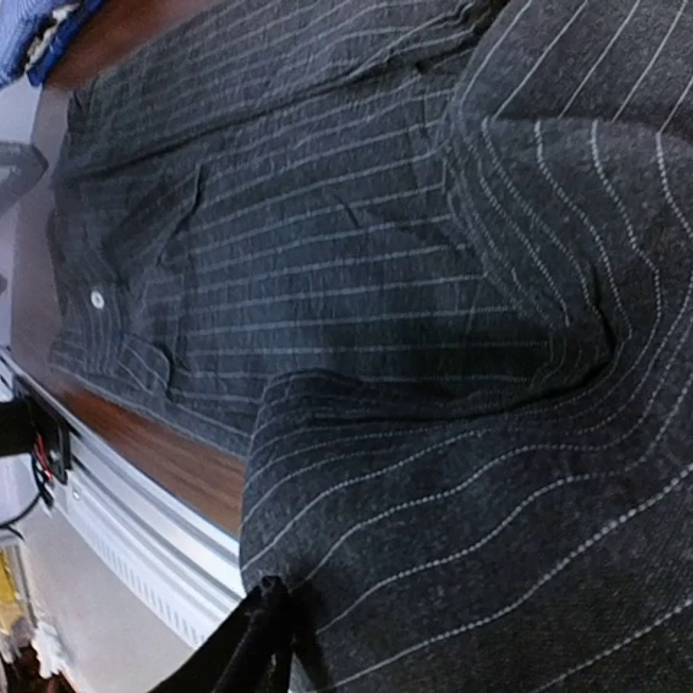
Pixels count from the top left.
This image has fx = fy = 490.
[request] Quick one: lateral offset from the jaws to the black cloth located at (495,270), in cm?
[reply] right: 2.9
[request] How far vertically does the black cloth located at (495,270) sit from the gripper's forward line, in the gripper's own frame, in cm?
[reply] up: 4.6
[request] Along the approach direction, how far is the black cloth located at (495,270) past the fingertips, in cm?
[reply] 9.0
